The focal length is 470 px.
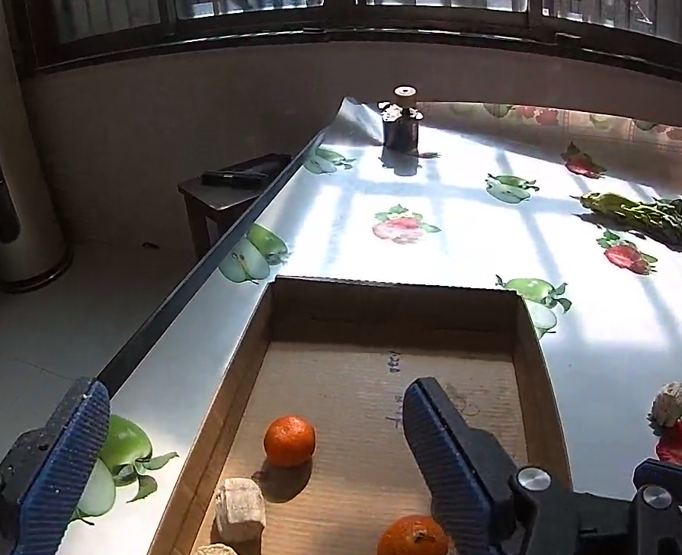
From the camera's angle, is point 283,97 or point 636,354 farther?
point 283,97

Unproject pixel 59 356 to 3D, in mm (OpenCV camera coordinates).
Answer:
(-930, 278, 1349)

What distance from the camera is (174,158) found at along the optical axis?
1.572 metres

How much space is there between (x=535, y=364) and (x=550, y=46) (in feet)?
3.847

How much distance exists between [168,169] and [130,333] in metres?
0.615

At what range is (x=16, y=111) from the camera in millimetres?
1384

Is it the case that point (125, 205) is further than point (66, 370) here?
Yes

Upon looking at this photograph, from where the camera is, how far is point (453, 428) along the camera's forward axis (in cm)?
9.1

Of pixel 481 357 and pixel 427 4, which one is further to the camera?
pixel 427 4

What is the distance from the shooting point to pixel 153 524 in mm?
227

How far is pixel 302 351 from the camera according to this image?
1.142 feet

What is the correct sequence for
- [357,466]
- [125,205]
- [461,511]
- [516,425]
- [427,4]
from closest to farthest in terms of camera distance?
[461,511]
[357,466]
[516,425]
[427,4]
[125,205]

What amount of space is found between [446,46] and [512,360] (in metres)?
1.120

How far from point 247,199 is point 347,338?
0.904m

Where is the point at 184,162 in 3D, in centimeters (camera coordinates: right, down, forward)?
(-55.1, -41.4, 157.2)

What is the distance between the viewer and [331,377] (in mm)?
326

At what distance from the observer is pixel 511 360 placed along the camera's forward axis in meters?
0.337

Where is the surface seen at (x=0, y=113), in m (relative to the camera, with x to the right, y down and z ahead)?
(-1.222, -0.604, 1.302)

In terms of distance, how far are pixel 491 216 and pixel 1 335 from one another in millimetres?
1711

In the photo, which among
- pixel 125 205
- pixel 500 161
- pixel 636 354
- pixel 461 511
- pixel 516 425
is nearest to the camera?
pixel 461 511

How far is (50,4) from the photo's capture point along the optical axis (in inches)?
56.93

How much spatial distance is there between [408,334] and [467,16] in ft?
4.130

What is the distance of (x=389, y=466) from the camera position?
0.872ft
